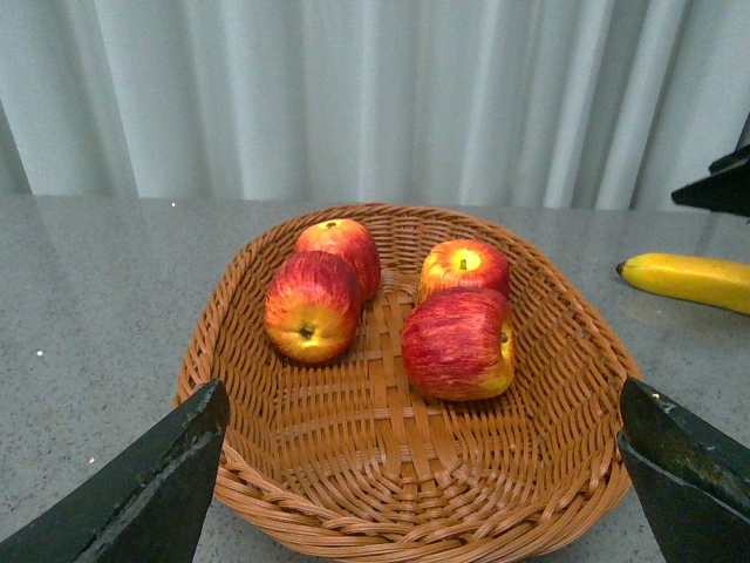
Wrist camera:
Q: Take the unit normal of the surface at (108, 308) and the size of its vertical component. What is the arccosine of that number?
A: approx. 0°
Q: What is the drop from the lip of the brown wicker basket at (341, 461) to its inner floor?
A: approx. 5.6 cm
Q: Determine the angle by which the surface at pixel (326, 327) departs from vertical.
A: approx. 2°
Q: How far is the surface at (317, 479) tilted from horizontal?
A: approx. 4°
